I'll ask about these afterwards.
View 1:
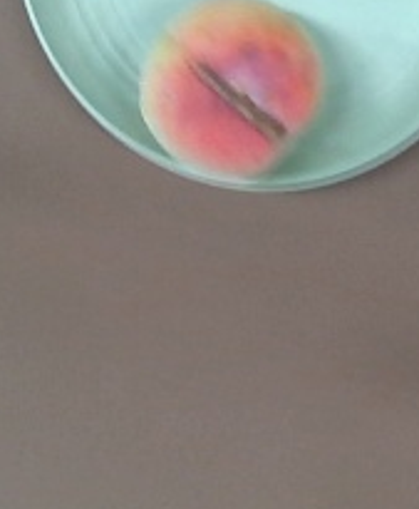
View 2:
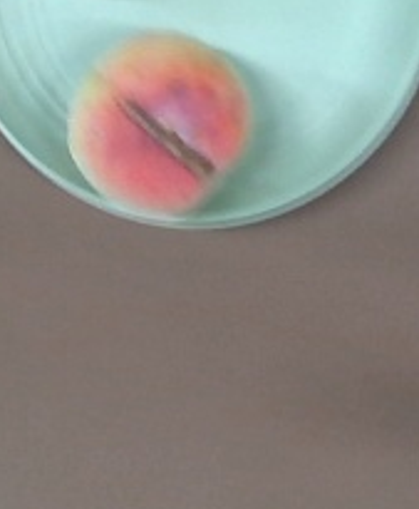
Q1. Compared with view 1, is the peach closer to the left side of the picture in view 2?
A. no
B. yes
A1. B

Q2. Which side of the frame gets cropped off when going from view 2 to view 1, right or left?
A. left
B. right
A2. B

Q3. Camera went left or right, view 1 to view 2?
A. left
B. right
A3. B

